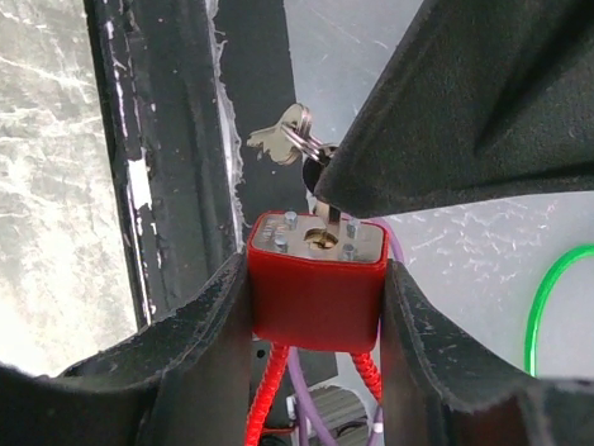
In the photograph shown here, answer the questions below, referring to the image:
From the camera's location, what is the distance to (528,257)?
1.645ft

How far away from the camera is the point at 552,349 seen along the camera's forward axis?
0.528 metres

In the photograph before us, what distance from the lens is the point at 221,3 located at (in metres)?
0.353

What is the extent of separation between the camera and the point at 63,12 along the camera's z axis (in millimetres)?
322

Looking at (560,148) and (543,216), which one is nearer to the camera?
(560,148)

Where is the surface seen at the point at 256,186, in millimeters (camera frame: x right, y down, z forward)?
(-27, -25, 377)

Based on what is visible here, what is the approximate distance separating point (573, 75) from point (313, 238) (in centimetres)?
6.8

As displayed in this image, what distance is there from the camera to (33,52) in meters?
0.318

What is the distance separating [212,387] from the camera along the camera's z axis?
0.285 ft

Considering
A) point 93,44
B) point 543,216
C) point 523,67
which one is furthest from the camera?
point 543,216

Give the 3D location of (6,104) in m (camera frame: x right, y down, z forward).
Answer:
(-0.160, -0.066, 0.316)

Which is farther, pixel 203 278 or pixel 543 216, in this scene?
pixel 543 216

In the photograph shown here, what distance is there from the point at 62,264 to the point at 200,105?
0.127 m

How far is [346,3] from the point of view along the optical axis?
1.291ft

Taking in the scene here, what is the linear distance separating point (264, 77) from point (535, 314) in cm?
33.6

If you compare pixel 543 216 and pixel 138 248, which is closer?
pixel 138 248

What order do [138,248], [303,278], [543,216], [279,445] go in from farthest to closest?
[543,216], [279,445], [138,248], [303,278]

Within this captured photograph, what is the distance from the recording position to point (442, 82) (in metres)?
0.093

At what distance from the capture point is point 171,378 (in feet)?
0.236

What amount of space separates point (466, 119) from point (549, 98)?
0.048ft

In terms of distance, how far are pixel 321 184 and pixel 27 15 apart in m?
0.273

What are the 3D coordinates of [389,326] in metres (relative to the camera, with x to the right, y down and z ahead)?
(0.019, 0.021, 0.111)

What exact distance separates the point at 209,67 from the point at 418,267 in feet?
0.741
